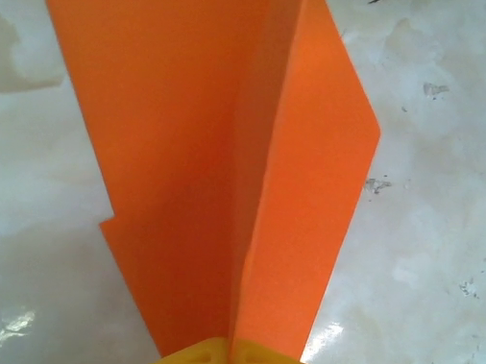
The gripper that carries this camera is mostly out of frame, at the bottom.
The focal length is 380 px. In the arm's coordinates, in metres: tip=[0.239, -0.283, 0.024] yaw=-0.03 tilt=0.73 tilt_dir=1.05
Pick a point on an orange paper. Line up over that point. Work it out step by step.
Orange paper: at (230, 123)
Where the gripper would land: (211, 350)
Offset right in the picture ≈ 0.005 m
Offset up in the picture ≈ 0.068 m
Picture right, in the arm's axes = (cos(yaw), sin(yaw)) = (cos(-0.03), sin(-0.03)) = (1.000, -0.030)
Picture up, in the arm's axes = (-sin(yaw), cos(yaw)) = (0.030, 1.000)
Move = offset right · picture right + offset up · picture up = 0.005 · (1.000, -0.030) + 0.068 · (0.030, 1.000) = (0.007, 0.068) m
New position = tip + move = (0.239, -0.283) + (0.007, 0.068) = (0.246, -0.215) m
Distance to move = √(0.007² + 0.068²) = 0.068 m
Lined up to begin with (within 0.02 m)? 0.068 ≥ 0.02, so no
